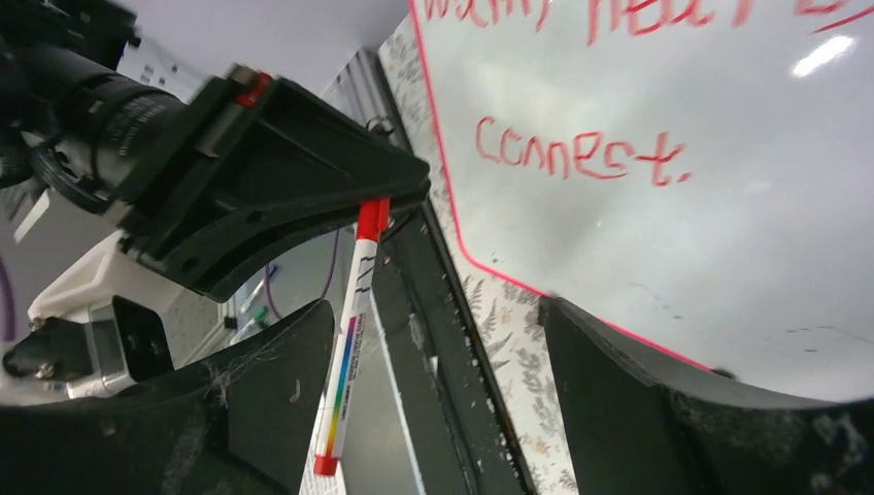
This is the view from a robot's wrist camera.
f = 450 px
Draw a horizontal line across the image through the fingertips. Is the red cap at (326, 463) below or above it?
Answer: In the image, the red cap at (326, 463) is below the fingertips.
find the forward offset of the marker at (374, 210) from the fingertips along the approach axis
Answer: Approximately 7.0cm.
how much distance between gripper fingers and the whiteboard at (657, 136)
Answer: I estimate 19.2cm.
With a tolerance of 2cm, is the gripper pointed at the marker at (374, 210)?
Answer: no
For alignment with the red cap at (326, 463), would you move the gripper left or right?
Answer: Should be left.
